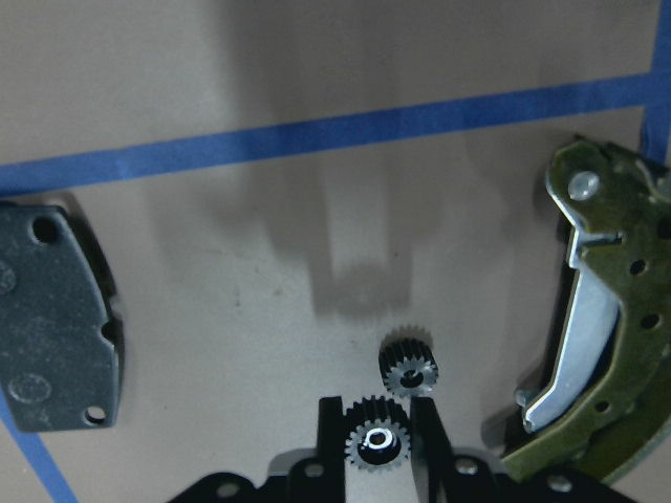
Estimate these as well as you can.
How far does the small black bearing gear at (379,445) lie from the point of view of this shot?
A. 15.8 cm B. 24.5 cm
A
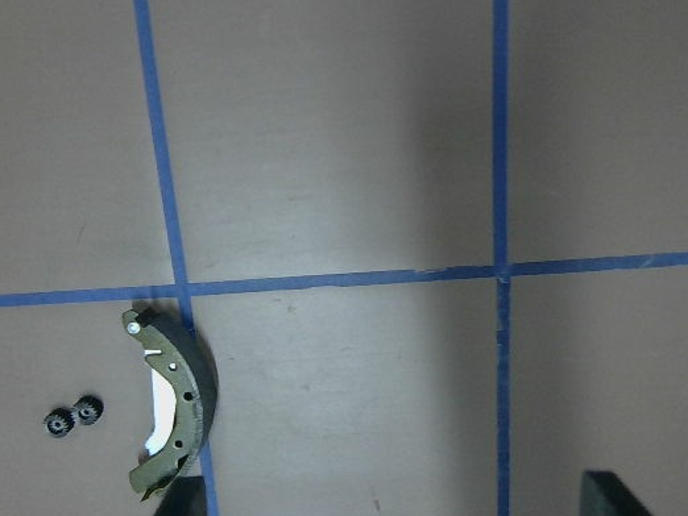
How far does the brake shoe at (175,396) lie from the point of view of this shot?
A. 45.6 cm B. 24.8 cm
A
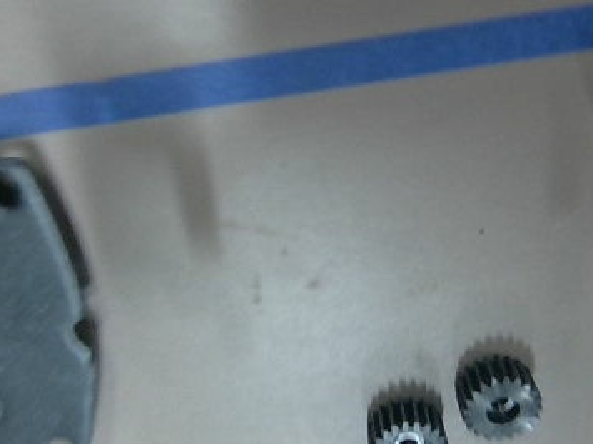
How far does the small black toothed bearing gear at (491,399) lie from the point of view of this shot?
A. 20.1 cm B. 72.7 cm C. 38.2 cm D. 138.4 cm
A
